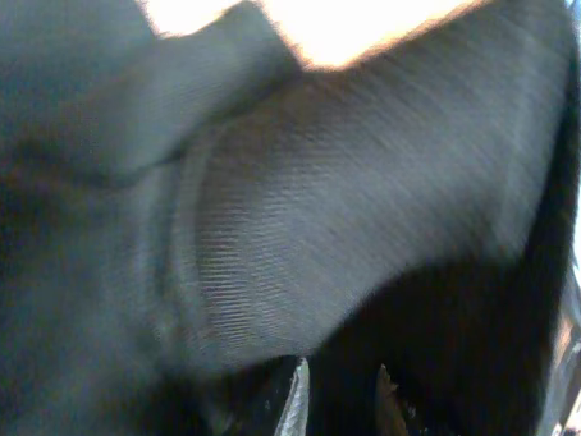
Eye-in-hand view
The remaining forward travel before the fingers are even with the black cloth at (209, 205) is 1.7 inches.
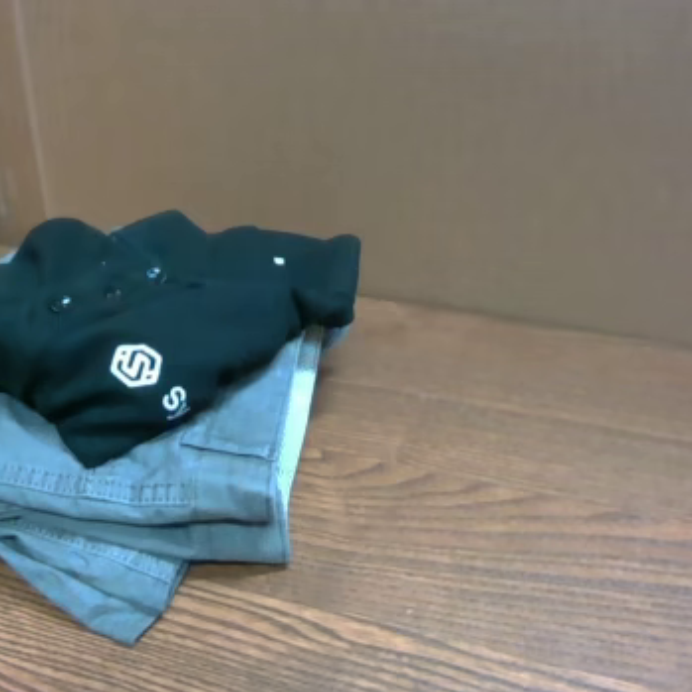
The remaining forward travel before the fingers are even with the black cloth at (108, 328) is 8.5 inches.
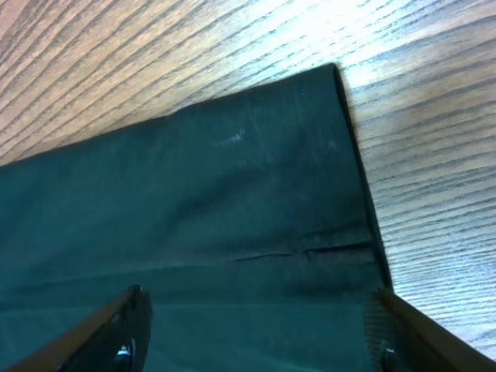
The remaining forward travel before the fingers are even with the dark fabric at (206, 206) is 4.8 inches.
